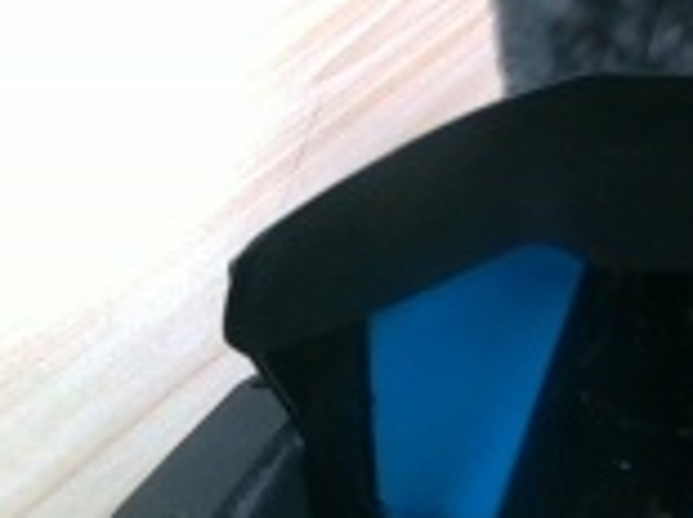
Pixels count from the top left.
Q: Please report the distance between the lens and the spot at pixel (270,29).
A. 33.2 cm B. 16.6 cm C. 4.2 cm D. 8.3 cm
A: A.
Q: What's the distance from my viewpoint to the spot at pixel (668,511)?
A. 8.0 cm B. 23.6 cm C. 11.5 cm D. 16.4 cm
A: A.
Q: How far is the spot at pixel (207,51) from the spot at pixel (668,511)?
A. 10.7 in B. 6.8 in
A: A.
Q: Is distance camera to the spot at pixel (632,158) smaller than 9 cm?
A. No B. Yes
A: B.
